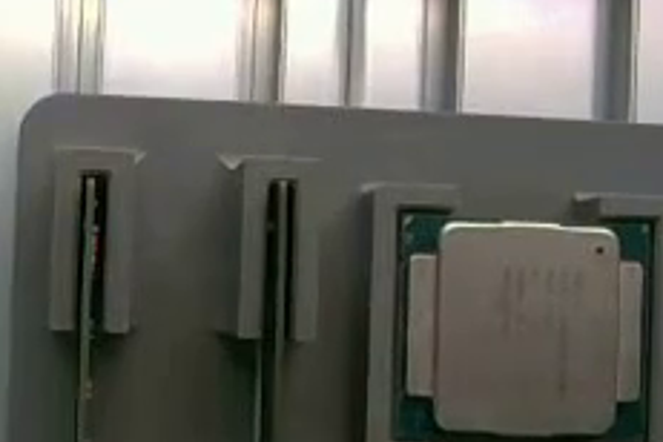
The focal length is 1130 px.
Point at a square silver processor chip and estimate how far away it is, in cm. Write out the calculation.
Position in the image: (529, 291)
Endpoints: (521, 435), (531, 226)
Size in the image = √((531 − 521)² + (435 − 226)²) = 209 px
Physical size ≈ 4.3 cm
Depth = focal length × physical size / size in the image = 1130 × 4.3 / 209 = 23.2 cm
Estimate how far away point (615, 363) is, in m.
0.23
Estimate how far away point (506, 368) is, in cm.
22.9
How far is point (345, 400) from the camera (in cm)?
23.9
